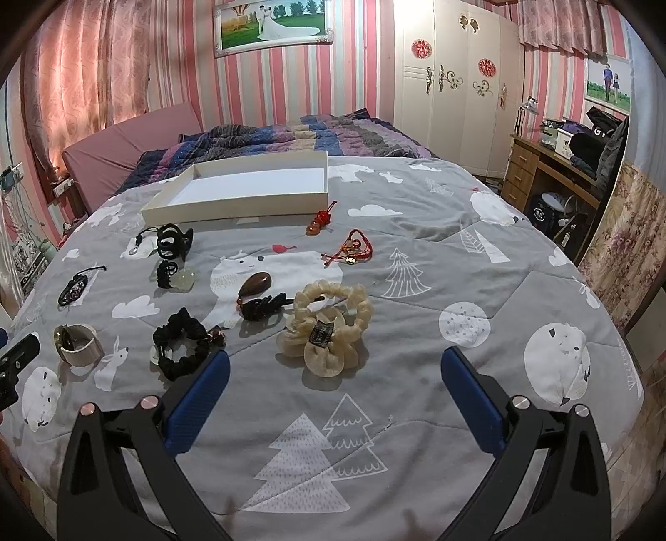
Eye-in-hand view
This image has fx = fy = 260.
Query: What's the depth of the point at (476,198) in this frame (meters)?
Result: 0.426 meters
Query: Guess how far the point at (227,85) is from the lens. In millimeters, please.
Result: 2209 millimeters
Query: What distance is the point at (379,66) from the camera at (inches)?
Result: 86.1 inches
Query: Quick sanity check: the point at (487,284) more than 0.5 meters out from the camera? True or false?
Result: false
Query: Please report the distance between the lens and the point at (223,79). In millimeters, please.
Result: 2151 millimeters
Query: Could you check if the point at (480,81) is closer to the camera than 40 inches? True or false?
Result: false
